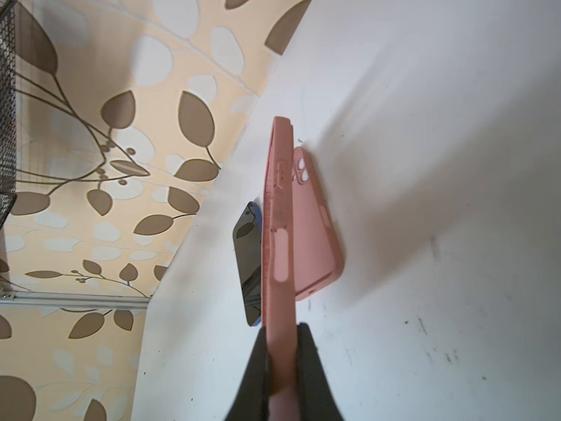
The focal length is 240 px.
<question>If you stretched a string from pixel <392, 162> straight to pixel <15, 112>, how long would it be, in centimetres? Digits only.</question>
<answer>60.8</answer>
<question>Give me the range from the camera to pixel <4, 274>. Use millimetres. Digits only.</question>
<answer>685</answer>
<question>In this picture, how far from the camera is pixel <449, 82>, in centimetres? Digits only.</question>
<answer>15.7</answer>
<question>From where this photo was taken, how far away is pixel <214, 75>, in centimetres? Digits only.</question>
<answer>43.5</answer>
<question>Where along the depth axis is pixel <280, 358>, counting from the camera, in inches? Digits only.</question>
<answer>3.0</answer>
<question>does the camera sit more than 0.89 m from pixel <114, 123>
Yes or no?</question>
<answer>no</answer>
